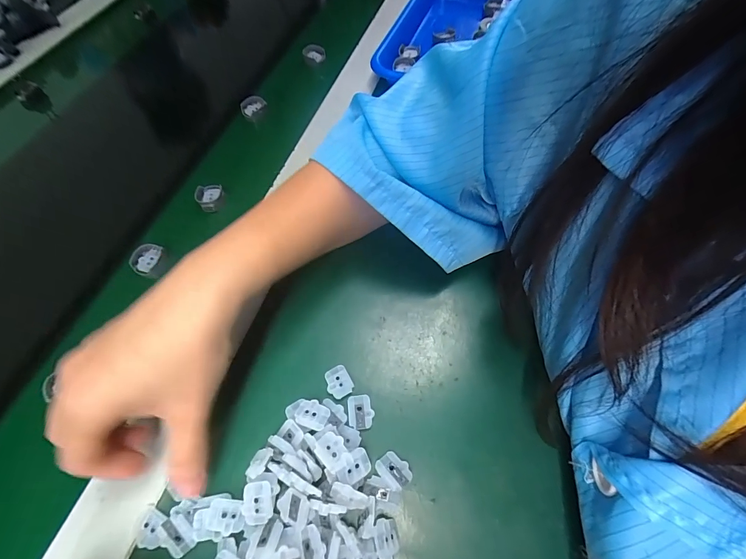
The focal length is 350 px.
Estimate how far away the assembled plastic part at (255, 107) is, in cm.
40.1
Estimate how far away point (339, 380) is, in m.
0.242
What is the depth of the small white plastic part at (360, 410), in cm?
23.4
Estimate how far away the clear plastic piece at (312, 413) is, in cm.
22.8
